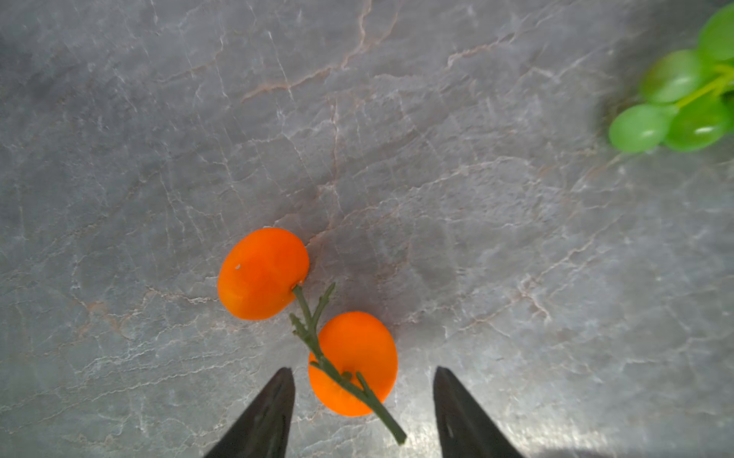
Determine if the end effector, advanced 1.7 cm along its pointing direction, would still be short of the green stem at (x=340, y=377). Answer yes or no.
No.
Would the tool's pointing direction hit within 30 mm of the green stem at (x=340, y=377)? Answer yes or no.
Yes.
